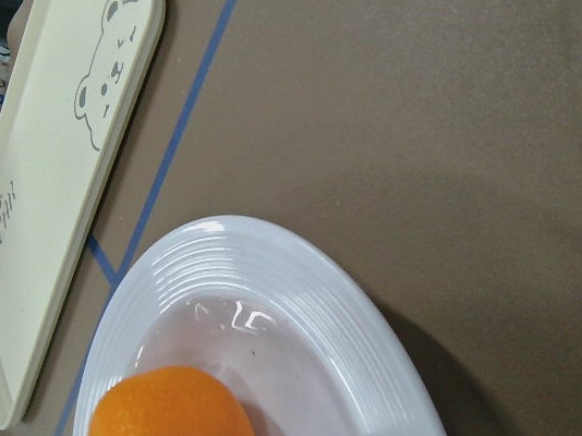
real distance point (367,418) to point (154,385) ... 8cm.
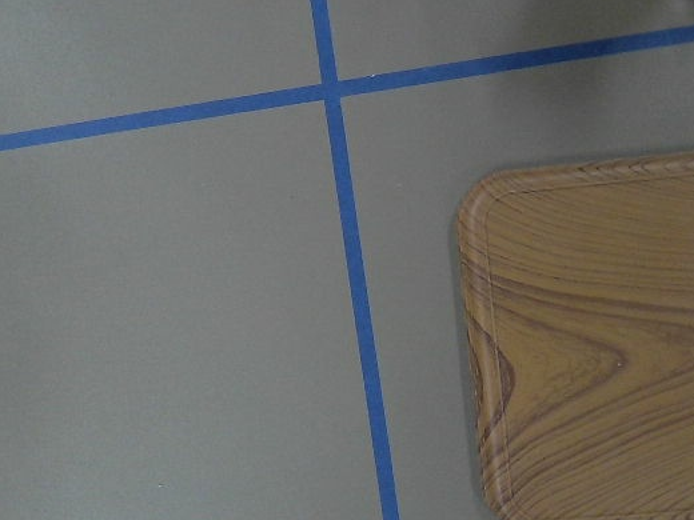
real distance point (619,375) to point (643,226) ... 9cm.
